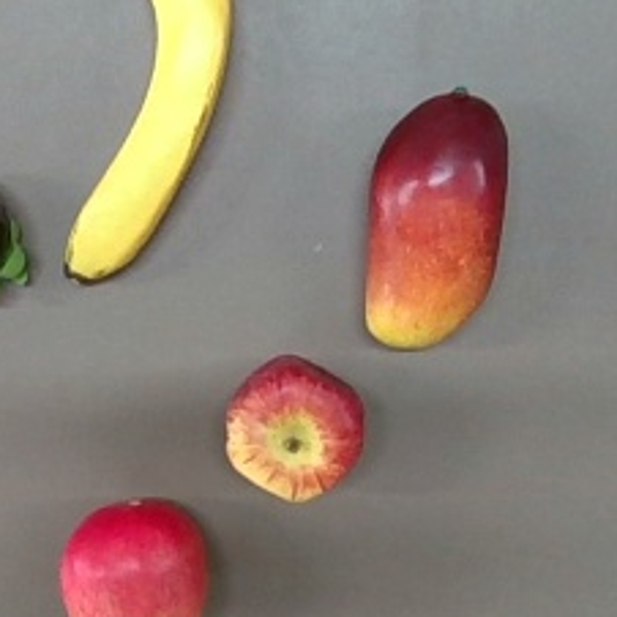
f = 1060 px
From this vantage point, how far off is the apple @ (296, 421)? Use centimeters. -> approx. 50.9 centimeters
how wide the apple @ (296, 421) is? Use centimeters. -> approx. 6.7 centimeters
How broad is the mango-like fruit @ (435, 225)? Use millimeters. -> approx. 59 millimeters
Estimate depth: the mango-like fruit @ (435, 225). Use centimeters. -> approx. 48.1 centimeters
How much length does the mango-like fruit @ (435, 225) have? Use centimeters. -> approx. 11.6 centimeters
